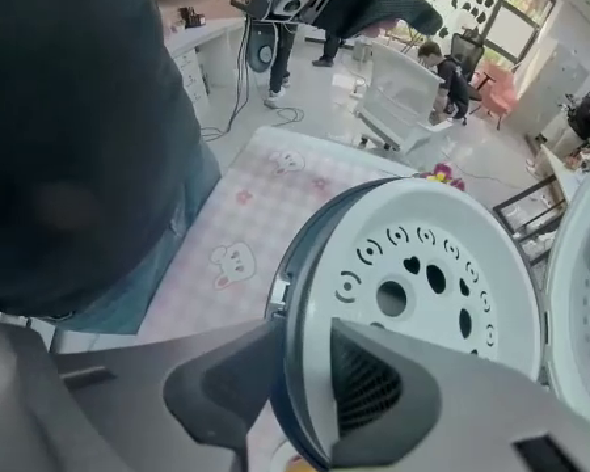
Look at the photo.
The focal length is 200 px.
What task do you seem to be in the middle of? Handling a round appliance's perforated tray
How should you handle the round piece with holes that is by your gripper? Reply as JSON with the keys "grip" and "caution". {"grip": "hold it firmly by the rim", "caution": "keep it level and avoid knocking the surrounding parts"}
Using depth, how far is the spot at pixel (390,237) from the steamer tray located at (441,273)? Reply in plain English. Roughly 59 mm.
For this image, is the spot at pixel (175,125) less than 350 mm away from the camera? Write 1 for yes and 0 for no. 1
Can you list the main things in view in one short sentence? I can see a round white piece with holes, a pink checked table covering, office chairs, desks, cables and some people.
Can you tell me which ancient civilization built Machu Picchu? Machu Picchu was built by the Inca in the 15th century, so it is not truly ancient.
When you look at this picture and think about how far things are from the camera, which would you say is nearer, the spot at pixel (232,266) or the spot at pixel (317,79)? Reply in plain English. That's the spot at pixel (232,266).
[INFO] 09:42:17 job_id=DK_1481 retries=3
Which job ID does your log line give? DK_1481
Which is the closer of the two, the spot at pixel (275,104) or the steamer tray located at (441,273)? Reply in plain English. It's the steamer tray located at (441,273).
